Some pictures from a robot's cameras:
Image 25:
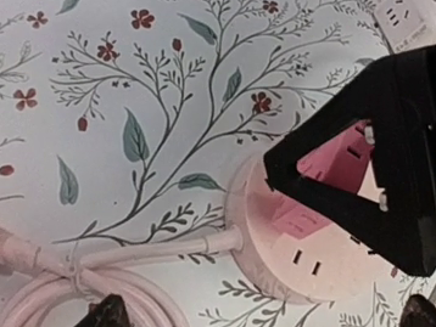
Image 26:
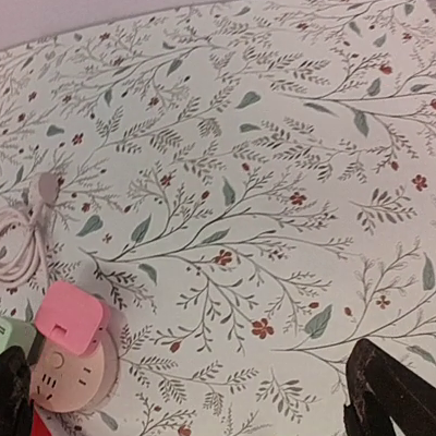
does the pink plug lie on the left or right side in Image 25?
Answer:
Right
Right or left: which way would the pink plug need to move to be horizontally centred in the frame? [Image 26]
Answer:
Right
